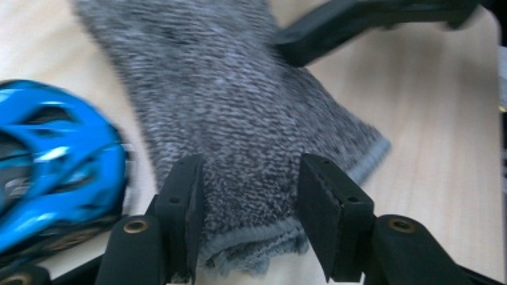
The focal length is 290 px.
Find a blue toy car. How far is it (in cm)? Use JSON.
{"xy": [36, 160], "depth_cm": 10.4}
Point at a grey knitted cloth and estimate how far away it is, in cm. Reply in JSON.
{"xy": [236, 108], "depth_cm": 11.1}
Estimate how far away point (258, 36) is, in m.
0.137
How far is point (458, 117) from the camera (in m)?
0.186
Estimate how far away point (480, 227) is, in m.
0.155
